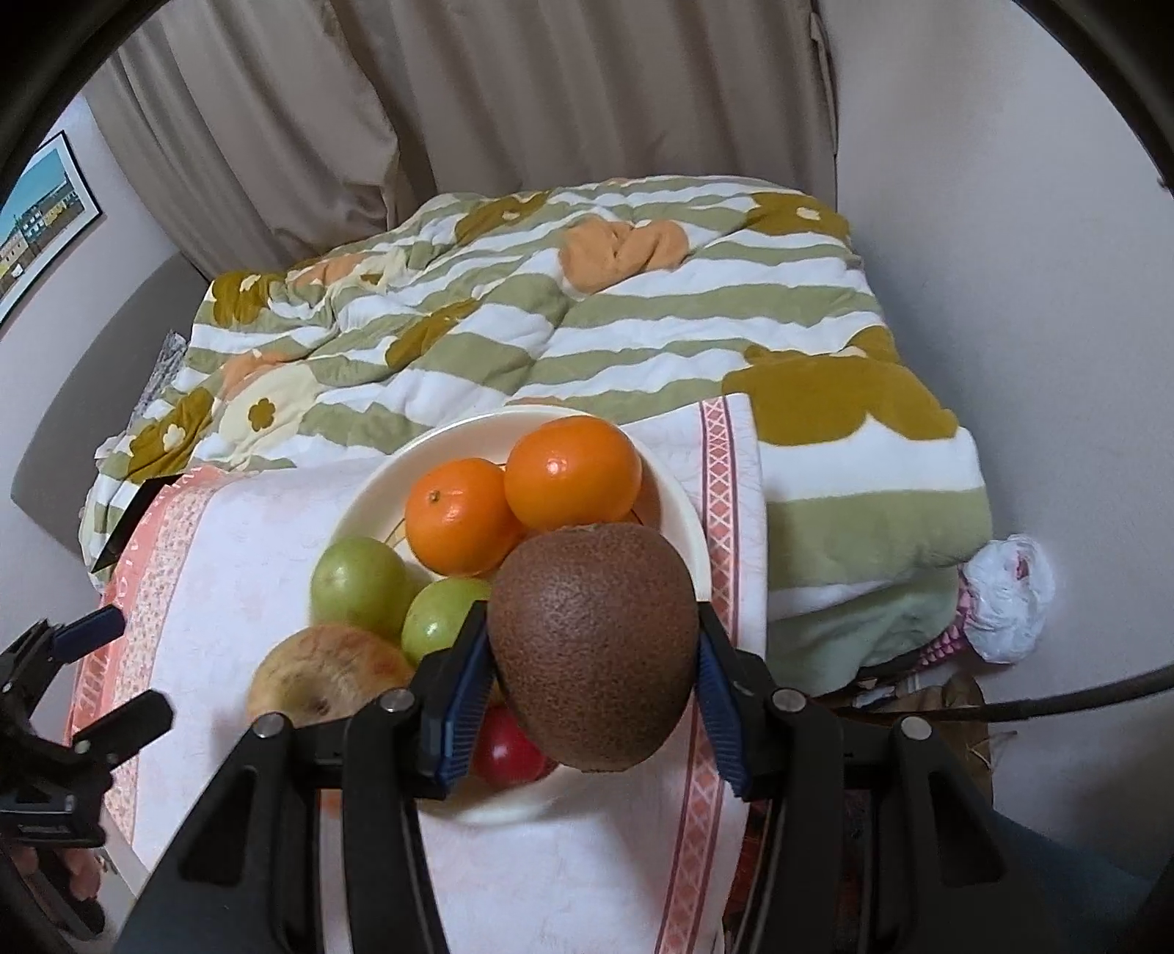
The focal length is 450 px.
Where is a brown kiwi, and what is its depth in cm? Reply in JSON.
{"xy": [593, 610], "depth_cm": 9.2}
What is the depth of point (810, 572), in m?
0.337
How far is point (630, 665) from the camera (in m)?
0.090
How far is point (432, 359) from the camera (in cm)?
56.3
